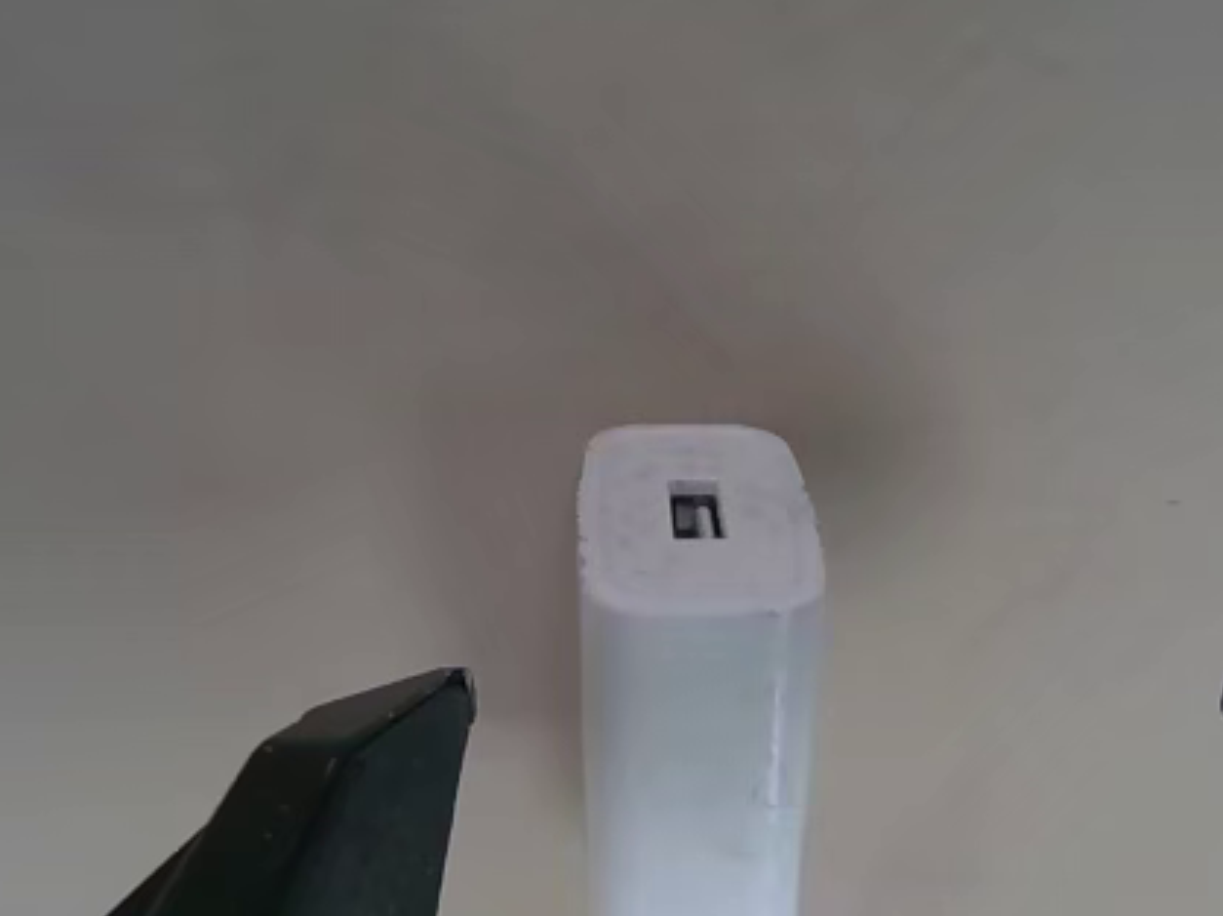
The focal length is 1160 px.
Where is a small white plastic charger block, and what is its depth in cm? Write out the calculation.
Pixel: (697, 531)
Endpoints: (583, 693), (814, 693)
Apparent size = 814 - 583 = 231 px
True size ≈ 2.2 cm
Depth = focal length · true size / apparent size = 1160 · 2.2 / 231 = 11.0 cm
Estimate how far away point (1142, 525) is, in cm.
14.0
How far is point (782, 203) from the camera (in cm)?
11.6
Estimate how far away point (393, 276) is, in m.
0.11
